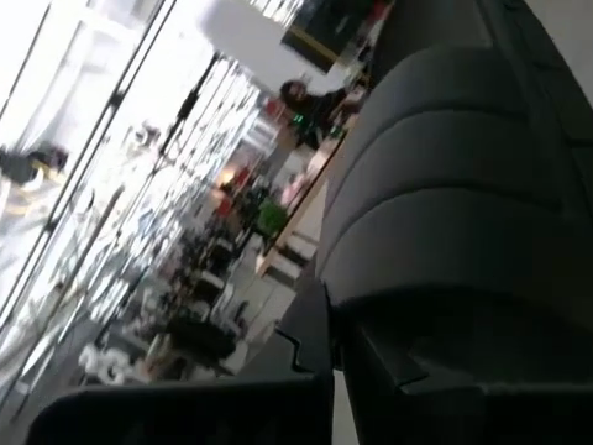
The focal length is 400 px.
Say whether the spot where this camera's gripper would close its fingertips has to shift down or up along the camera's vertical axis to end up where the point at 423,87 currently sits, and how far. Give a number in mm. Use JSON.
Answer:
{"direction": "up", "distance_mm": 54}

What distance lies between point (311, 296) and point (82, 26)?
14.064 ft

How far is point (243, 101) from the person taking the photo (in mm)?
3470

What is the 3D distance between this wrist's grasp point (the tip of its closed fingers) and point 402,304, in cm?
3.0

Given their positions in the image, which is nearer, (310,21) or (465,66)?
(465,66)

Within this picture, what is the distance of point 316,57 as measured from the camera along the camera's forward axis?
259.3cm

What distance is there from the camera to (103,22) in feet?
11.674

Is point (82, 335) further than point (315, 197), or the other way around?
point (82, 335)

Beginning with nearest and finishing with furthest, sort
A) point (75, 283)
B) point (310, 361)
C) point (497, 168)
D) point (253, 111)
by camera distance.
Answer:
point (310, 361) → point (497, 168) → point (253, 111) → point (75, 283)

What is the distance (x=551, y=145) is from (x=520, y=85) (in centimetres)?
1.7

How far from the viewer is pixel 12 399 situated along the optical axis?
4.182 metres

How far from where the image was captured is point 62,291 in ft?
13.398

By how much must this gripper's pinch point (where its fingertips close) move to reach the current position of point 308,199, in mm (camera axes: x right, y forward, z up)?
(64, 2455, 165)

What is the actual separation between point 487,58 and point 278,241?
253.8 cm

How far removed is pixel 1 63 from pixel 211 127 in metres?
1.602

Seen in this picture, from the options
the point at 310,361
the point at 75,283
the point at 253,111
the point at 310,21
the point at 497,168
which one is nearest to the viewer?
the point at 310,361

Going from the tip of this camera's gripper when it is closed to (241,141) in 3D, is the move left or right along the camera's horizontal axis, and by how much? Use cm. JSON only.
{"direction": "left", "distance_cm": 50.1}

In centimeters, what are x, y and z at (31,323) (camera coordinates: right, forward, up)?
(-276.4, 413.2, -105.0)

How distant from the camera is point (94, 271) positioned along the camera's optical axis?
4.052 metres

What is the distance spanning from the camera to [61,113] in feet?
12.522

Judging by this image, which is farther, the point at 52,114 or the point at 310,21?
the point at 52,114

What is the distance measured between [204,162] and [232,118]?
1.579 feet

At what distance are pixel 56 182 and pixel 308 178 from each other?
2.700m

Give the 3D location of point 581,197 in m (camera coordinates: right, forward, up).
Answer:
(0.061, 0.084, 0.005)

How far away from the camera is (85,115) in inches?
151.52

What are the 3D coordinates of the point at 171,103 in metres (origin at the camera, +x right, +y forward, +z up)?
(-1.106, 3.529, 1.050)

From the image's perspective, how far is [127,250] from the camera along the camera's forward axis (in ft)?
13.261
